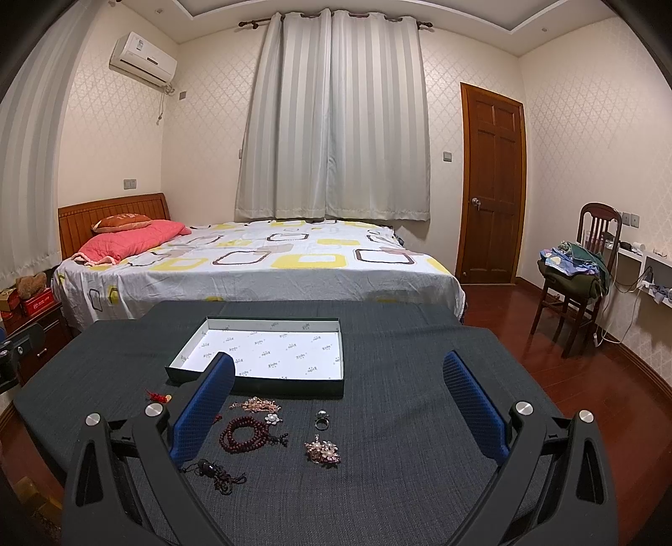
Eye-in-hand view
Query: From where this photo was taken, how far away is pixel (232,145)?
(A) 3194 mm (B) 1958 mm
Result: (B) 1958 mm
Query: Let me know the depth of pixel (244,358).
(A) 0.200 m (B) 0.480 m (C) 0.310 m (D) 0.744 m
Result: (B) 0.480 m
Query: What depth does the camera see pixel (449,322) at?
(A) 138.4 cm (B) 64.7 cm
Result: (B) 64.7 cm
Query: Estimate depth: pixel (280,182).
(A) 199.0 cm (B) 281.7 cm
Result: (A) 199.0 cm
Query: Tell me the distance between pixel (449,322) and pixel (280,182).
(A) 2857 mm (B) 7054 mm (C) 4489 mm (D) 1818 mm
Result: (D) 1818 mm
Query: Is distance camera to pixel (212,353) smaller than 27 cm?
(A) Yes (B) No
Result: (B) No
